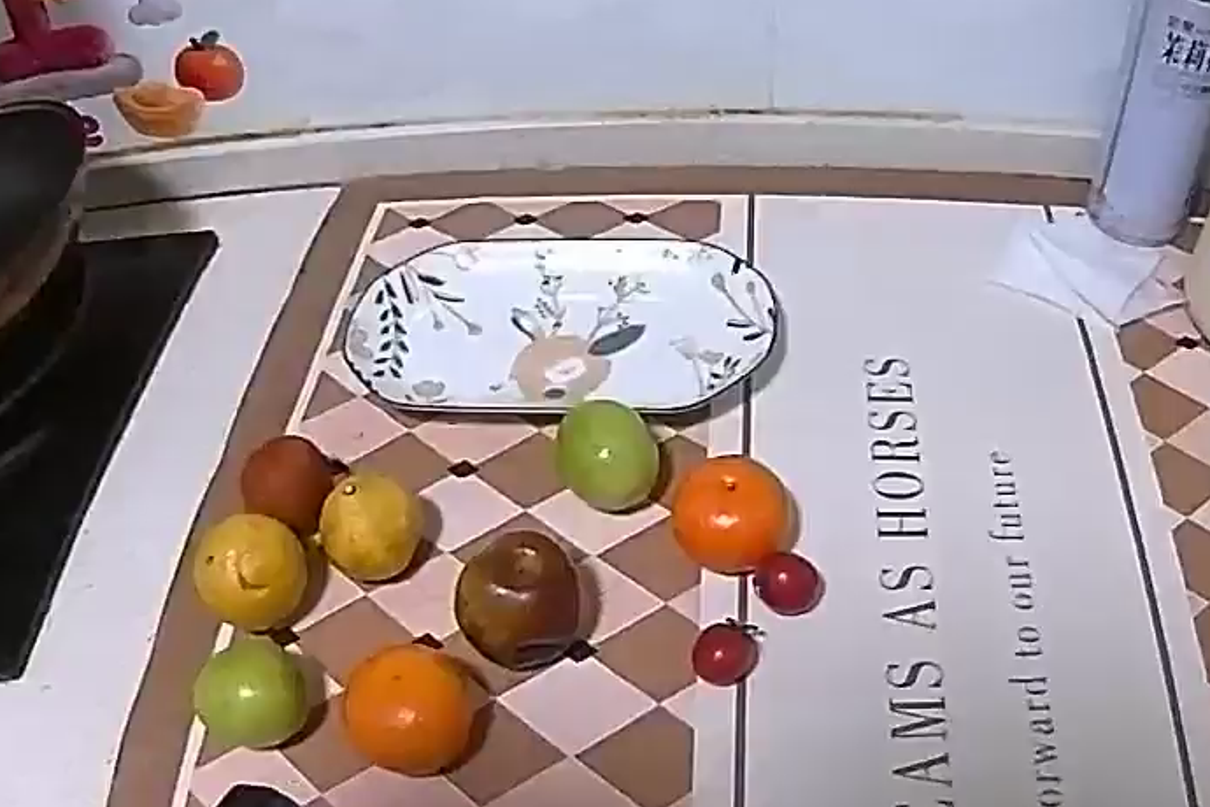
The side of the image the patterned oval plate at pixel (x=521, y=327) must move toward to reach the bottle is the right.
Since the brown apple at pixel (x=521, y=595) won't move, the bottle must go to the left in the image to meet it.
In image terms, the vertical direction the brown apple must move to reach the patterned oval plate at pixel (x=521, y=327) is up.
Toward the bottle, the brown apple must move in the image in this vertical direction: up.
